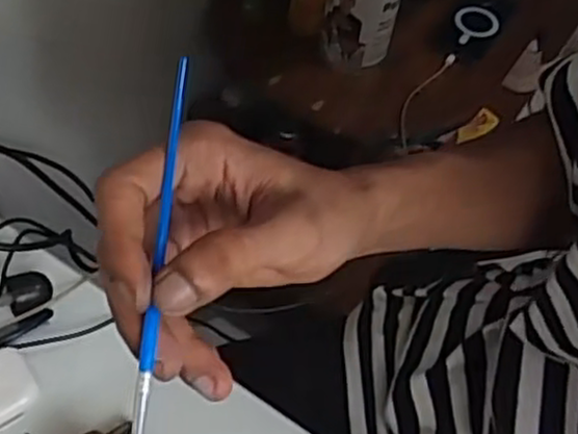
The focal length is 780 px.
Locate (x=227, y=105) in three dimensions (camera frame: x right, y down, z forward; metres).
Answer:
(-0.096, -0.173, 1.196)

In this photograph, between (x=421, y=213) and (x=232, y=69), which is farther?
(x=232, y=69)

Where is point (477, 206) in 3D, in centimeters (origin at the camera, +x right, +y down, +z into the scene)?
(10.2, -0.6, 42.7)

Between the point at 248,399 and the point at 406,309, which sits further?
the point at 406,309

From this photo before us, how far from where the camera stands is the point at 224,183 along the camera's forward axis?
31.4 centimetres

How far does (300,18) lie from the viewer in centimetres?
98.4

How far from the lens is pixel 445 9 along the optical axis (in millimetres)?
1083

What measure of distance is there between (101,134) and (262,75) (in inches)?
10.05

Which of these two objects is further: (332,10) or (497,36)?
(497,36)

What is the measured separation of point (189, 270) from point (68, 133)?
891 millimetres

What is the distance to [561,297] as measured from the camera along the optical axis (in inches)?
16.57

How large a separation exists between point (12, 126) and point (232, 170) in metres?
0.842

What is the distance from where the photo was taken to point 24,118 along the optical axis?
3.482 ft

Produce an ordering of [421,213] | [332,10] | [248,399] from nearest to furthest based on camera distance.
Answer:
1. [421,213]
2. [248,399]
3. [332,10]

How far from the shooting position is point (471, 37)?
3.360 feet

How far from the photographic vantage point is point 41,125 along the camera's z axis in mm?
1078

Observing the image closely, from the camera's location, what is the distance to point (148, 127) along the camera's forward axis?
114.6cm

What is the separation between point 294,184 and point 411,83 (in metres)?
0.691

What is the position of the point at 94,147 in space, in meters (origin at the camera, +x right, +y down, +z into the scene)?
(-0.290, -0.103, 1.135)

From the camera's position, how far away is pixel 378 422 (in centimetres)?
58.6

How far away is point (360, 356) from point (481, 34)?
572 mm

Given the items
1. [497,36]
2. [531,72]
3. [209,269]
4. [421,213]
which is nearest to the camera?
[209,269]

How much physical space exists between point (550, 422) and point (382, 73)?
585 mm
